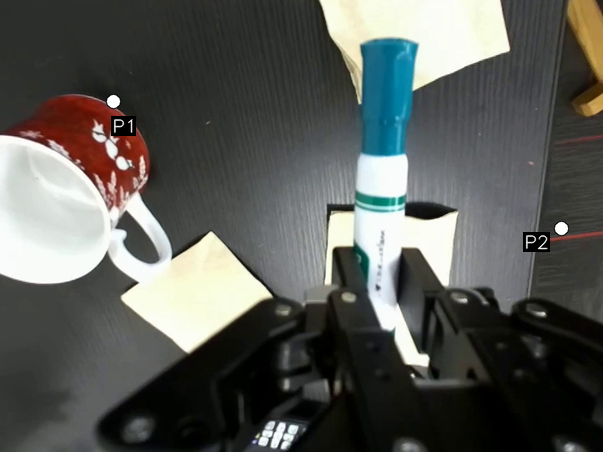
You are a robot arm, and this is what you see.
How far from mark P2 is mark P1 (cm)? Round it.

147

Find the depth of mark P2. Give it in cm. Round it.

144

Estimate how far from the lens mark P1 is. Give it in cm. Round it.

32

